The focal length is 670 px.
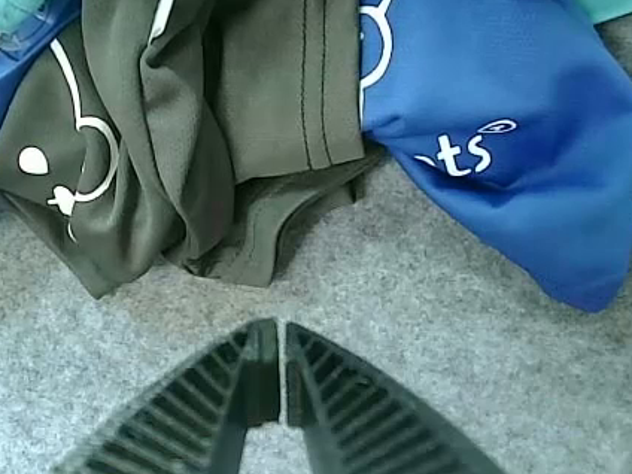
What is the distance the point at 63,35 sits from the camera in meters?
0.222

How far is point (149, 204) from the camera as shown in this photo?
222 mm

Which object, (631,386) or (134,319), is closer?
(631,386)

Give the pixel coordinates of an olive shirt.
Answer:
(216, 91)

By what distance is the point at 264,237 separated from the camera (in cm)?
24.2

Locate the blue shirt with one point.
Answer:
[498, 152]

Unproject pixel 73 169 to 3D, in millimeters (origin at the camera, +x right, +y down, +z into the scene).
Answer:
(-85, -24, 238)

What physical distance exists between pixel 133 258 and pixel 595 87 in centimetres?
16.3

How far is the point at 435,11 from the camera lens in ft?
0.691

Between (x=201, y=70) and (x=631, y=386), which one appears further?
(x=631, y=386)

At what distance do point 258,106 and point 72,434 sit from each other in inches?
6.42

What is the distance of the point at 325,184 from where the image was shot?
0.235m

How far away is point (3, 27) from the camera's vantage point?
198 mm

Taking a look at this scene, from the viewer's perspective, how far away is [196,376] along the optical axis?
0.376 feet

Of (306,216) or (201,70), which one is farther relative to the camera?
(306,216)

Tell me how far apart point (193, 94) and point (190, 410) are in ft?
0.408

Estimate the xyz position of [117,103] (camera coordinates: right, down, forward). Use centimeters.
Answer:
(-6.0, -4.0, 20.3)

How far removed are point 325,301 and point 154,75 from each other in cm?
11.0

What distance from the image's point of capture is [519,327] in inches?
9.75
